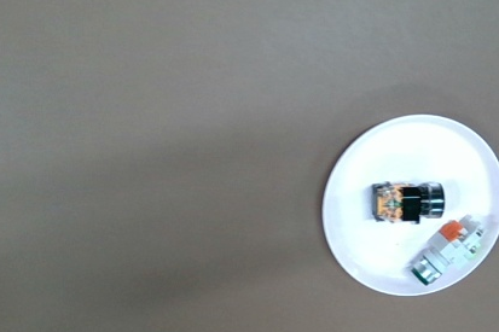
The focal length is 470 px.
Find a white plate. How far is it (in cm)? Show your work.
Position in the image: (415, 147)
Opposite edges: (414, 115), (414, 295)
Span in pixels = 295 - 115 = 180 px
Real span ≈ 18.4 cm
Distance = focal length × real span / span in pixels = 470 × 18.4 / 180 = 48.0 cm
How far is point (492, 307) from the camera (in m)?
0.526
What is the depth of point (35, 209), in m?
0.445
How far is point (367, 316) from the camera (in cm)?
51.4
